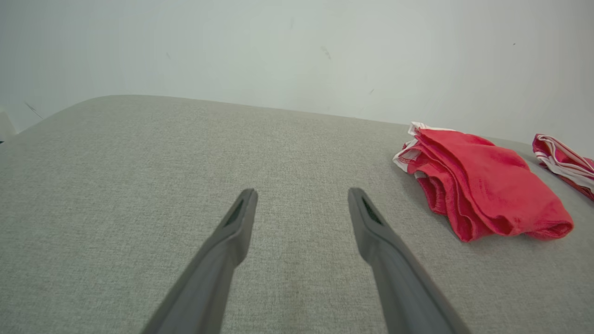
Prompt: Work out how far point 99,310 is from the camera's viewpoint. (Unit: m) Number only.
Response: 0.133

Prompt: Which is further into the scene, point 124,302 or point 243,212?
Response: point 124,302

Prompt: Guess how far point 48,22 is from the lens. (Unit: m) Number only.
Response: 0.548

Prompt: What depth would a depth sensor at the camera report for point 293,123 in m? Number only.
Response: 0.369

